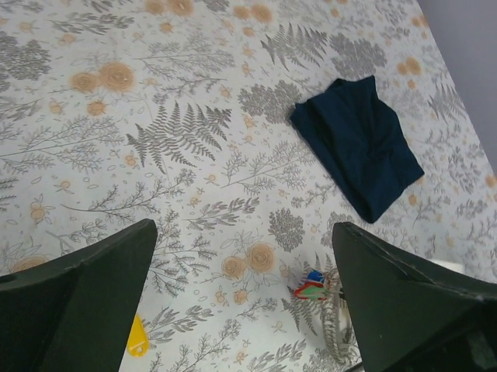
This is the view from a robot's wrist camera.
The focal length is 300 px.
Question: If one arm comes in from the left edge of the photo and another from the right, which arm is nearer to the yellow tag @ (138,344), right or left?
1. right 2. left
Answer: 2

Question: In the picture, is moving to the navy cloth @ (349,128) from the centre a move away from or towards the left edge?
1. towards 2. away from
Answer: 2

Question: Poking the navy cloth @ (349,128) so it moves toward the image's vertical centre line: right or left side?
1. right 2. left
Answer: 1

